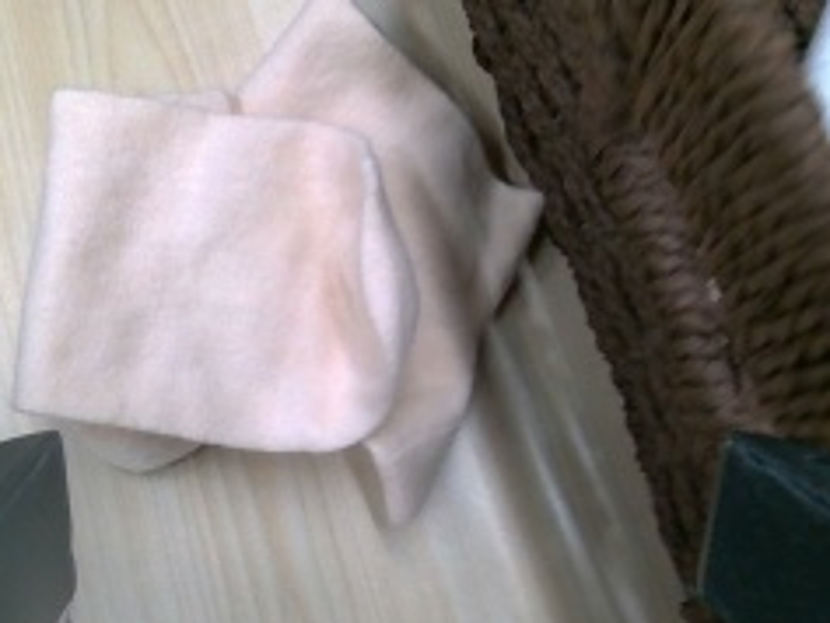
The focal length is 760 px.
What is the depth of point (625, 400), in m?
0.19
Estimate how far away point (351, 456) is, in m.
0.20
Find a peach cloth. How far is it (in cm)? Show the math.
Position in the image: (337, 82)
Edge pixels: (48, 197), (505, 288)
Apparent size = √((505 - 48)² + (288 - 197)²) = 466 px
Physical size ≈ 11.4 cm
Distance = focal length × physical size / apparent size = 760 × 11.4 / 466 = 18.6 cm
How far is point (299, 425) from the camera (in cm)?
17.9
